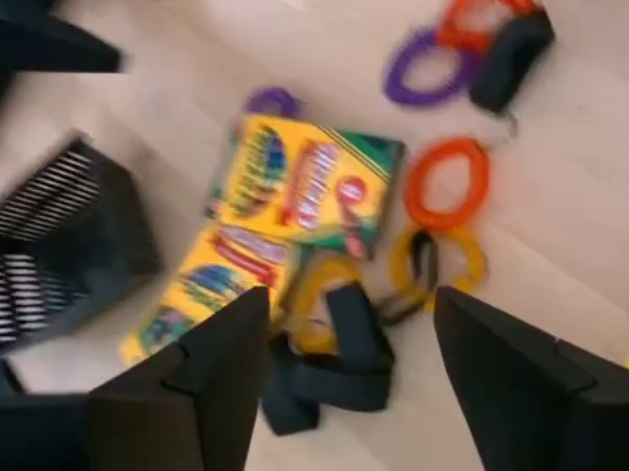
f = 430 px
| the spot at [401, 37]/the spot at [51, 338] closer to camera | the spot at [401, 37] |
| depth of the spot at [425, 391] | 23.1 centimetres |
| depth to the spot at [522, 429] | 7.1 centimetres |
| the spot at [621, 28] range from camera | 21.2 centimetres |
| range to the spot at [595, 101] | 21.4 centimetres |
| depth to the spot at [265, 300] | 9.7 centimetres |
